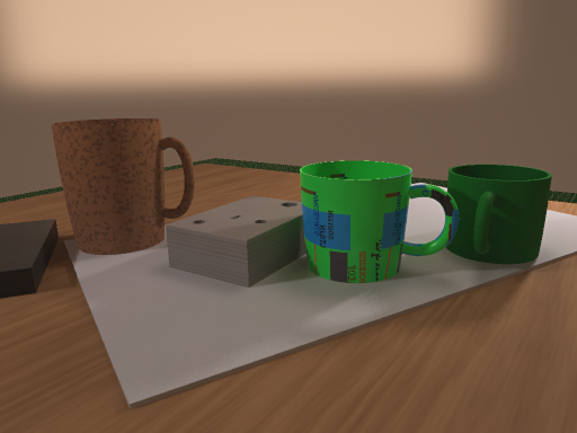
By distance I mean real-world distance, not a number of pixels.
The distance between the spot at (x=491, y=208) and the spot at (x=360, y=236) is 0.120 meters.
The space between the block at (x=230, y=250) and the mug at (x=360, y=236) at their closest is 0.007 meters.
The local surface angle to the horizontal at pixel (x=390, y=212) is 86°.
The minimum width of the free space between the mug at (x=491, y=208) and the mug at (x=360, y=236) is 0.013 meters.
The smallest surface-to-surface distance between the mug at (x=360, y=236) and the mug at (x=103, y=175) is 0.120 meters.
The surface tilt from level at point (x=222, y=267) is 90°.
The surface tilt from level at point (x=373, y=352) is 0°.
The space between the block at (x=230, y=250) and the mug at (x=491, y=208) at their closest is 0.112 meters.
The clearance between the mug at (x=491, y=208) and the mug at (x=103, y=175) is 0.238 meters.
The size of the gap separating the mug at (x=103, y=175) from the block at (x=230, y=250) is 0.032 meters.
